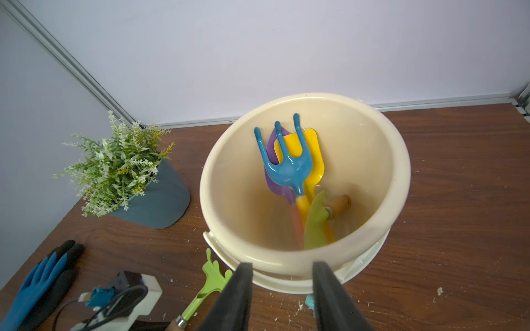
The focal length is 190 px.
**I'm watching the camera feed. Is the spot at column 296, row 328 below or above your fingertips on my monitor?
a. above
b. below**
b.

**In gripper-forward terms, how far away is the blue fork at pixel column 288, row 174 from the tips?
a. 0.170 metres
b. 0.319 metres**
a.

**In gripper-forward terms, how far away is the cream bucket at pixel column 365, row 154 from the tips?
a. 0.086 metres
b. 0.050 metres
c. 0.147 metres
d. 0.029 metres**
c.

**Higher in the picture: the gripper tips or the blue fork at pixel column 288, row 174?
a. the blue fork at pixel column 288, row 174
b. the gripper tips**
a.

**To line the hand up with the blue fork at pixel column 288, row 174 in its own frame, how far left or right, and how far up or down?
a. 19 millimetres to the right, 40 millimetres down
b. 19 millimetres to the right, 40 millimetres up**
a.

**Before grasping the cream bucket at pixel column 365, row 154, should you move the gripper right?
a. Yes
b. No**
a.

